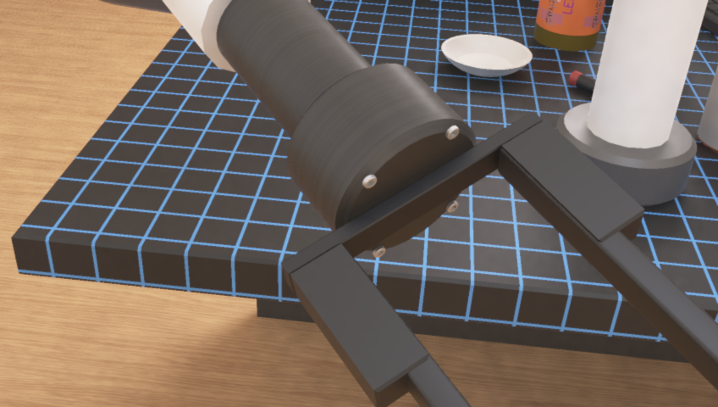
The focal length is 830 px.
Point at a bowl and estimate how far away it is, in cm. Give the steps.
Location: (486, 54)
Edges: (442, 49), (528, 61)
Span in the image = √((528 − 442)² + (61 − 49)²) = 87 px
Actual span ≈ 7.4 cm
Distance = focal length × actual span ÷ span in the image = 830 × 7.4 ÷ 87 = 70.6 cm
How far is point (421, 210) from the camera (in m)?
0.294
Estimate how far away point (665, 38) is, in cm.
48.9
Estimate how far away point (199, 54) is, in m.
0.707
